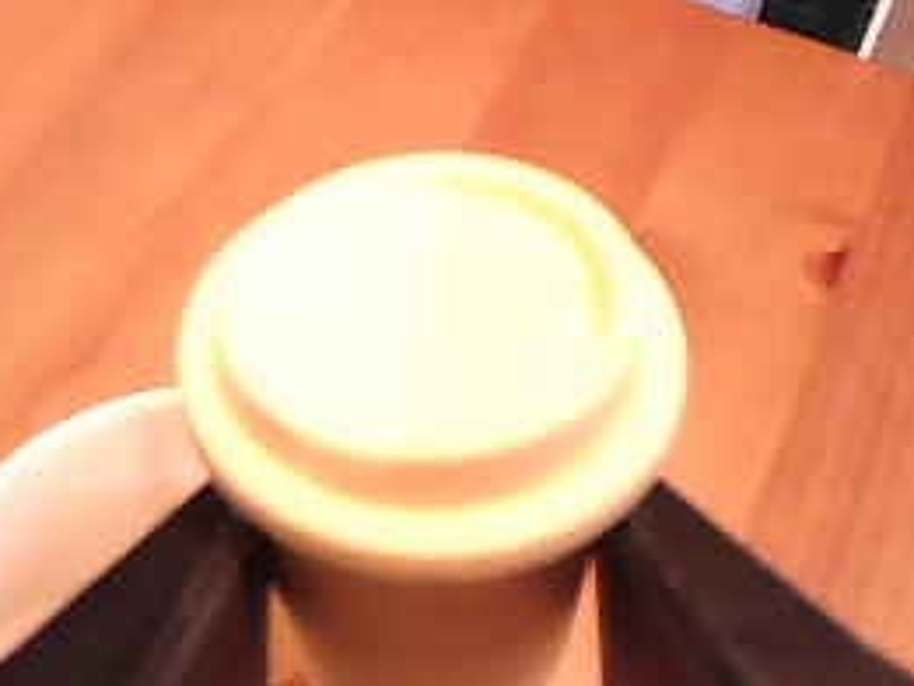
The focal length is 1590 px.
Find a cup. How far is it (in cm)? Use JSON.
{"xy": [432, 358], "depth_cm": 10.0}
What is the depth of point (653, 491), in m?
0.120
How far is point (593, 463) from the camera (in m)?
0.098
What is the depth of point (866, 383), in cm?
34.4
